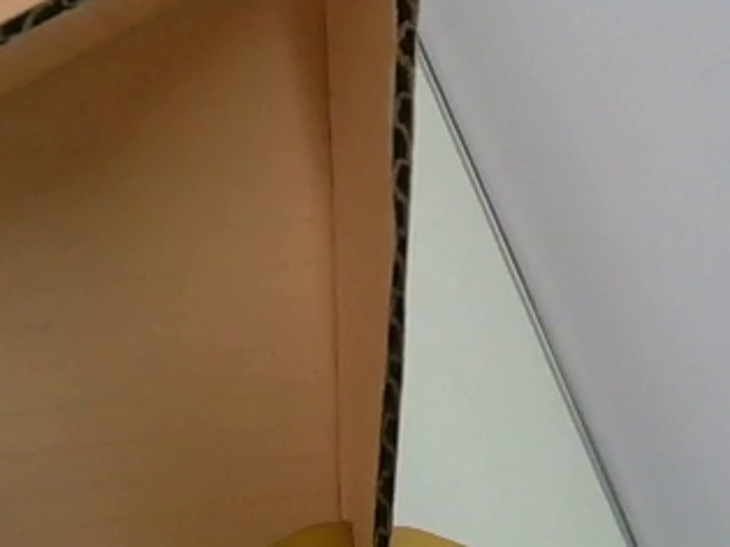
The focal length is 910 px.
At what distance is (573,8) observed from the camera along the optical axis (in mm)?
415

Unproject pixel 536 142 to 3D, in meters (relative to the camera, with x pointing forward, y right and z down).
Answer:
(0.442, 0.084, -0.064)

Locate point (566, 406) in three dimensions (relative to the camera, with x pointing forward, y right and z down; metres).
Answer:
(0.436, 0.096, 0.063)

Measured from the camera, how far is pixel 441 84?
0.46 m

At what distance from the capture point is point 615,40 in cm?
41.0

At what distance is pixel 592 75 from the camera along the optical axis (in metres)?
0.42

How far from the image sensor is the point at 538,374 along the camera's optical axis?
42.1cm

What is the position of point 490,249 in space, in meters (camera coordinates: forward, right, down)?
(0.418, 0.057, -0.011)

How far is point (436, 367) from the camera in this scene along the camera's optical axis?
355 mm

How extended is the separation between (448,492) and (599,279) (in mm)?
158

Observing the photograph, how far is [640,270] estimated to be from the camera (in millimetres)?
434

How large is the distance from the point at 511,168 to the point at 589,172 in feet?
0.13

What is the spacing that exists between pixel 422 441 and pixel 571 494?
109mm

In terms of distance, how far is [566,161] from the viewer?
43.8 cm

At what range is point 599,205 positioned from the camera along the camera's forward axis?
436 mm

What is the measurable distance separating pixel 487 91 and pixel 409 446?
0.20 m

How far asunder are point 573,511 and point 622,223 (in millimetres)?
135

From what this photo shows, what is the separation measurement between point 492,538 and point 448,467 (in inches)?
1.40
